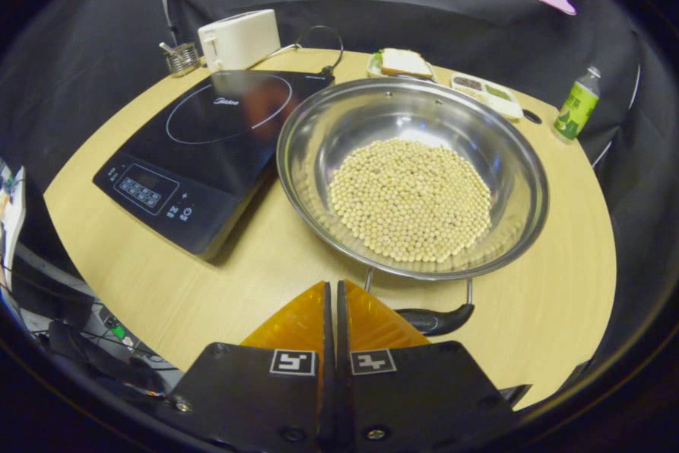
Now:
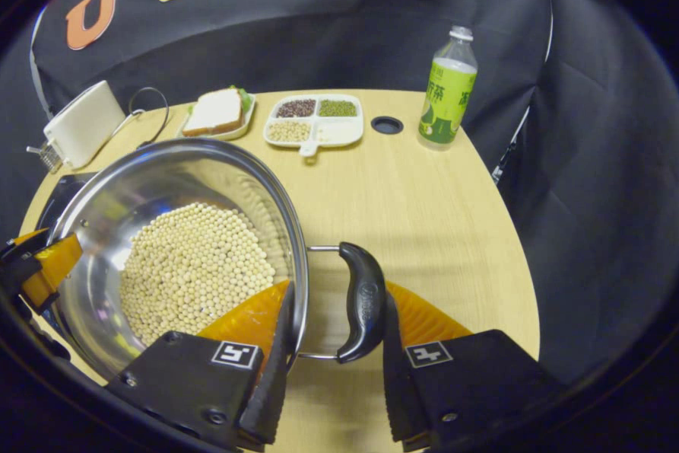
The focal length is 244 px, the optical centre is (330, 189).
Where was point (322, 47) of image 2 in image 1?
[477, 44]
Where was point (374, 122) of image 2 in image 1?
[523, 111]
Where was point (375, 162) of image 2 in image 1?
[531, 137]
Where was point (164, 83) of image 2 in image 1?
[325, 32]
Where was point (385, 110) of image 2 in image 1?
[527, 106]
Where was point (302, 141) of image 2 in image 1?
hidden
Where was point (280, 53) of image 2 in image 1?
[443, 38]
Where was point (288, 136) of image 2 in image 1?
hidden
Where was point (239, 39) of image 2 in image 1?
[412, 16]
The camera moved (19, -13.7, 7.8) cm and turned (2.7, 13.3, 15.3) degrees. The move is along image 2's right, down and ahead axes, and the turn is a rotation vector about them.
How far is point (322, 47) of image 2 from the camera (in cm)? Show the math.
Match in image 1: (477, 44)
Lens distortion: too large to triangulate
Estimated depth: about 52.5 cm
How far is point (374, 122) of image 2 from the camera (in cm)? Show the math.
Match in image 1: (523, 111)
Lens distortion: too large to triangulate
Estimated depth: about 41.1 cm
